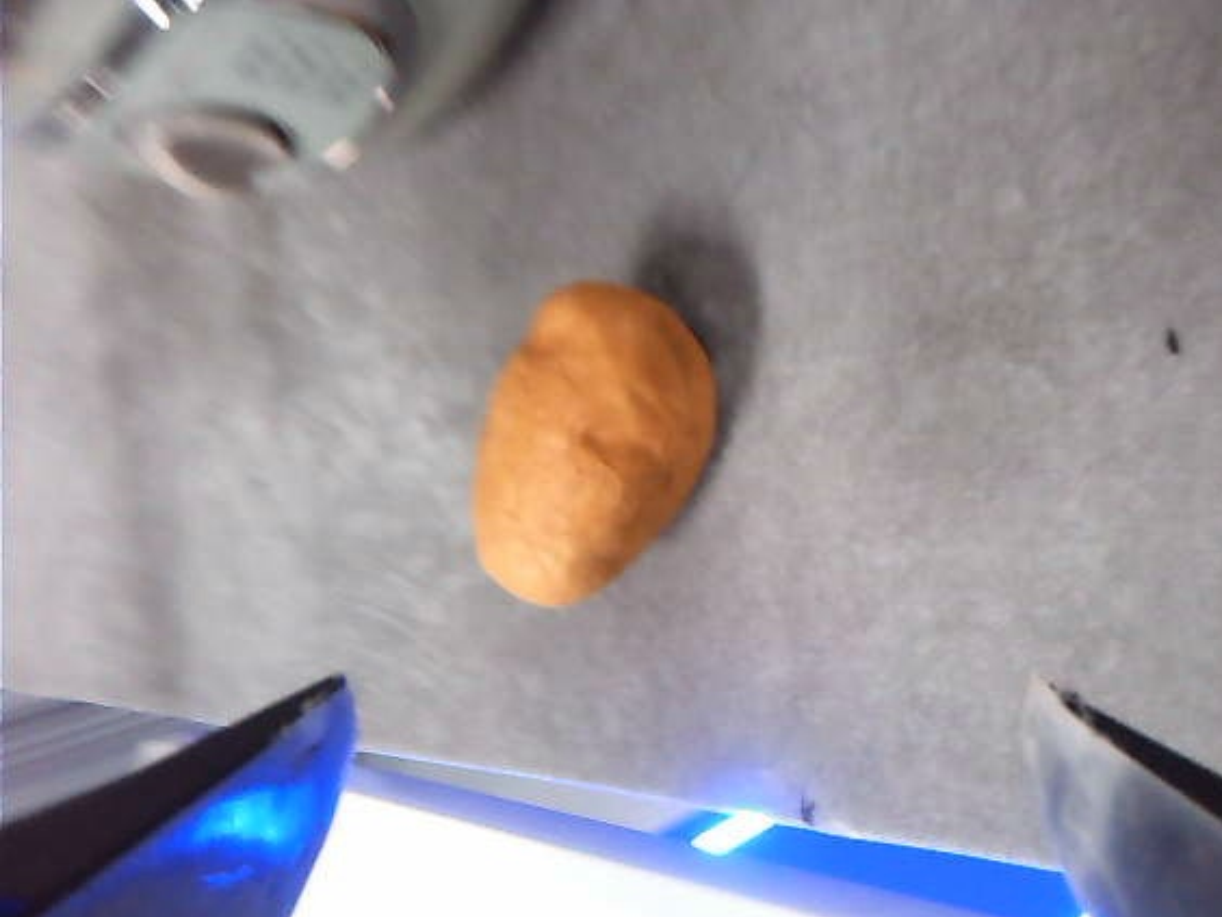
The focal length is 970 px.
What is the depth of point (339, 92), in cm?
26.1
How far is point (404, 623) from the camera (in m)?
0.391
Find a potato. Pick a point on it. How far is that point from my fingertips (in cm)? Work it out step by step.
Where the fingertips would meet: pixel (709, 703), depth ≈ 13.4 cm
Potato: pixel (599, 430), depth ≈ 25.2 cm
Forward = object depth - fingertip depth = 25.2 - 13.4 = 11.8 cm
Right of the fingertips ≈ -2.9 cm
Down from the fingertips ≈ -4.8 cm
Total distance = sqrt(forward^2 + right^2 + down^2) = sqrt(11.8^2 + (-2.9)^2 + (-4.8)^2) = 13.1 cm
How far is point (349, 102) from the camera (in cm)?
26.6
